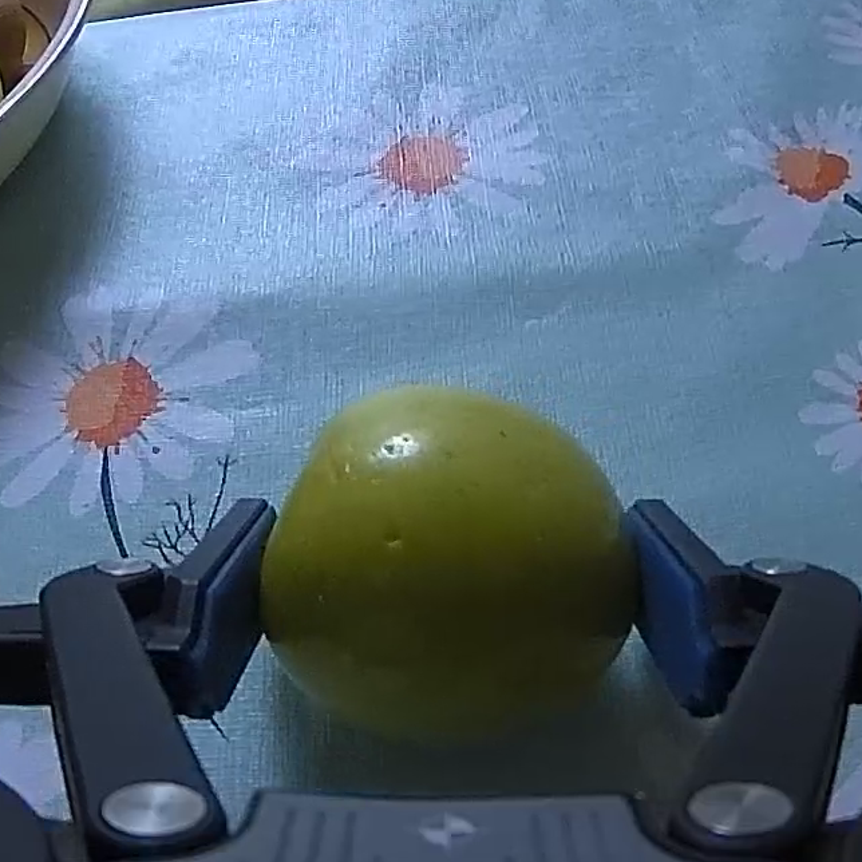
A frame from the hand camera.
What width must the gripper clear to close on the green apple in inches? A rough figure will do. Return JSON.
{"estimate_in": 2}

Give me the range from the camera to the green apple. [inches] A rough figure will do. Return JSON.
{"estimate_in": 4}

